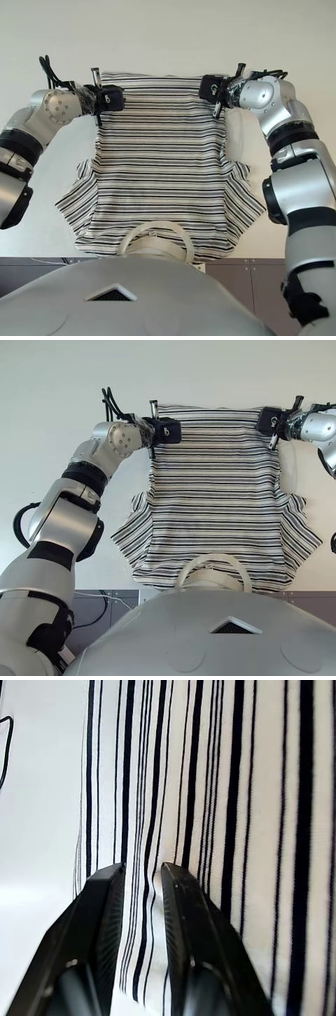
The surface at (248, 926) closer than the surface at (189, 803)? (yes/no)
Yes
Looking at this photo, what's the depth of the surface at (142, 796)?
Around 11.5 cm
Which is farther from the spot the photo was taken from, the surface at (91, 780) or the surface at (160, 749)?
The surface at (91, 780)
At what distance from the camera does the surface at (147, 870) appear?
Around 10.7 cm
Judging from the image, how far is the surface at (160, 749) from the surface at (248, 926)?
Around 9.2 cm
